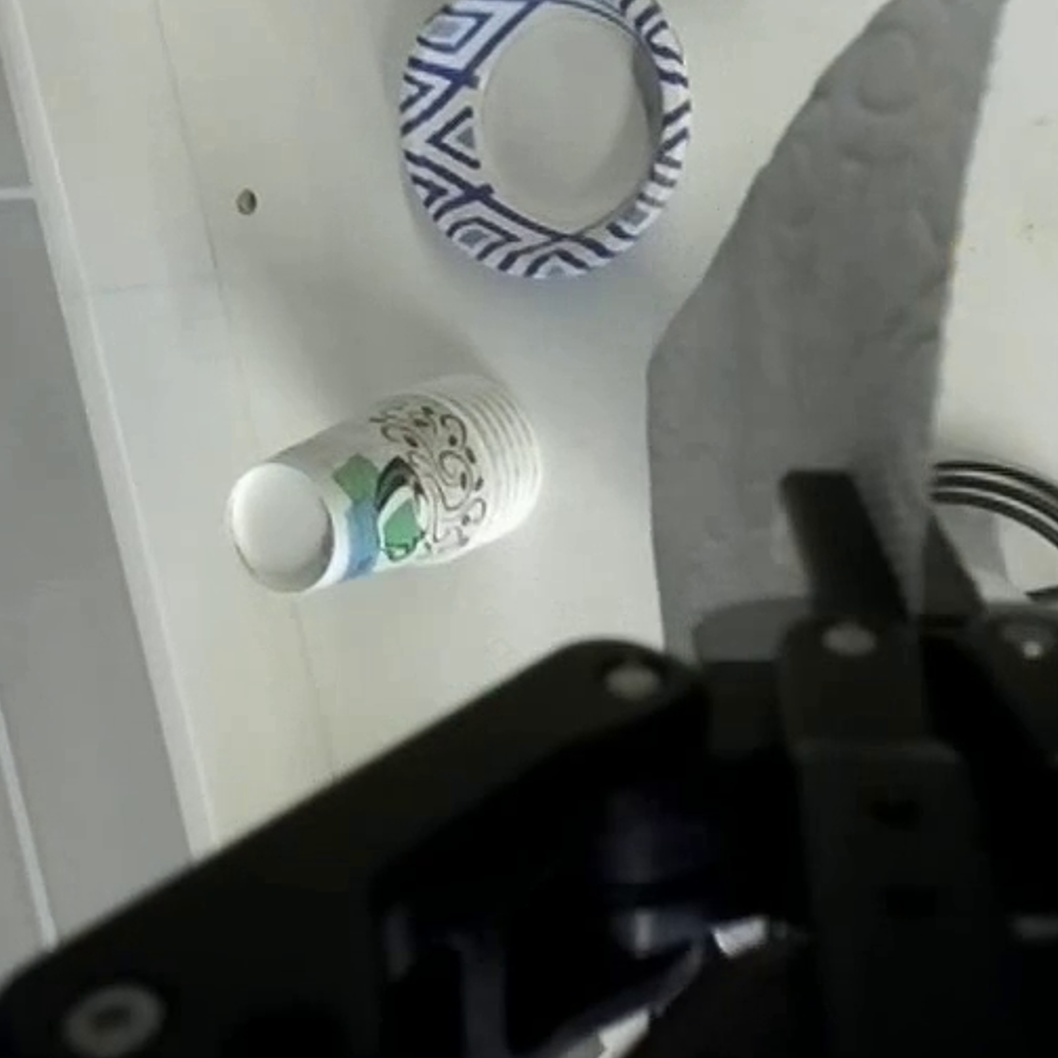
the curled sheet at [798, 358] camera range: 18.0 cm
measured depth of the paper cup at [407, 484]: 69.8 cm
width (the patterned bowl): 15.1 cm
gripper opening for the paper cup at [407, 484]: 7.3 cm
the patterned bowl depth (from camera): 74.5 cm
